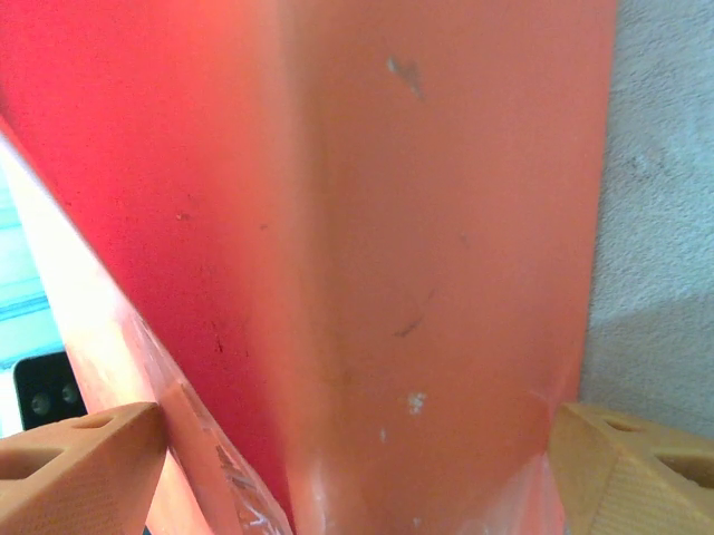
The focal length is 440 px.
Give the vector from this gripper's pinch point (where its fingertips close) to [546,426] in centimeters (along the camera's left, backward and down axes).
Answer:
(-4.1, -0.2, 0.2)

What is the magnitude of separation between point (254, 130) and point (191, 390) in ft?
0.154

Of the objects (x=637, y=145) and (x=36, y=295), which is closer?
(x=637, y=145)

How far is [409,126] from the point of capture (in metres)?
0.067

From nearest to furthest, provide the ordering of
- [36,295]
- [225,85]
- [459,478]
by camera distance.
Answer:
[225,85]
[459,478]
[36,295]

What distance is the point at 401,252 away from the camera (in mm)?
71

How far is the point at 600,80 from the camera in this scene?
0.079 metres

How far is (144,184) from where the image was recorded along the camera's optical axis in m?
0.073

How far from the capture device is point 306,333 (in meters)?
0.071

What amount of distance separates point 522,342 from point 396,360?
28 mm

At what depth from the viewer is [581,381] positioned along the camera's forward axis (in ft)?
0.321

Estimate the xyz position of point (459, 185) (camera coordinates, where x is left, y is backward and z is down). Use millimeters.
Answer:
(-17, -72, -13)

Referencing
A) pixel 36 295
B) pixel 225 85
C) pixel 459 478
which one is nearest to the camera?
pixel 225 85

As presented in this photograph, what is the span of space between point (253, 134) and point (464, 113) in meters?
0.033

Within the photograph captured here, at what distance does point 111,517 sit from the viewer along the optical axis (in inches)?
3.00

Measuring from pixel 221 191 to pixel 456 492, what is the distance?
0.237 ft

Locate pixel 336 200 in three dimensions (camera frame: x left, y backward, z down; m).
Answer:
(0.003, -0.067, -0.010)

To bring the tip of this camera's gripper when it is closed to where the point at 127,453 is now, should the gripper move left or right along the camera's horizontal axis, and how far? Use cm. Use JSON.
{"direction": "left", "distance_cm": 4.3}

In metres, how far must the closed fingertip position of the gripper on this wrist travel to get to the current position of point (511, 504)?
0.038

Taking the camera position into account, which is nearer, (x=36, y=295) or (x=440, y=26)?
(x=440, y=26)

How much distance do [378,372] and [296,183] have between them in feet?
0.112

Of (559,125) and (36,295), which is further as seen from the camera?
(36,295)

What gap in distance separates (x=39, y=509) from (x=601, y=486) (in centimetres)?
8.8

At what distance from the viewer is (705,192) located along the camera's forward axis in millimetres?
73

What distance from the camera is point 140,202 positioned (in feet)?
0.242

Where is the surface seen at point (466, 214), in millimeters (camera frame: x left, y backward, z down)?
(-19, -74, -8)

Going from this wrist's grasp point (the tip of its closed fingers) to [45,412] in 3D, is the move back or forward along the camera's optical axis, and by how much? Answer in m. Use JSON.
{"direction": "forward", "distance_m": 0.102}
